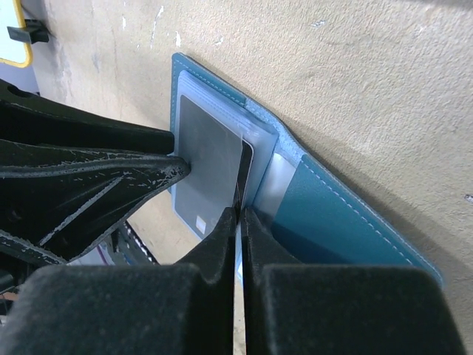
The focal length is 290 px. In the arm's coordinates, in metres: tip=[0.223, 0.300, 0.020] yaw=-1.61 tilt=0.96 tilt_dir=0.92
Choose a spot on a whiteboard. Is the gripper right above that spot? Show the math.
Whiteboard: pixel (15, 53)
Going straight down, the gripper lands at: (253, 206)
Error right in the image ≈ -0.376 m
Error up in the image ≈ 0.081 m
Image right, in the arm's axes = (cos(yaw), sin(yaw)) = (cos(-1.61), sin(-1.61)) = (-0.039, -0.999)
Image up, in the arm's axes = (-sin(yaw), cos(yaw)) = (0.999, -0.039)
Move = error right × image right + error up × image up = -0.376 × (-0.039, -0.999) + 0.081 × (0.999, -0.039) = (0.096, 0.372) m
New position = tip + move = (0.223, 0.300) + (0.096, 0.372) = (0.319, 0.672) m
Length of the move = √(0.096² + 0.372²) = 0.384 m
Lined up (within 0.02 m)? 0.384 ≥ 0.02, so no
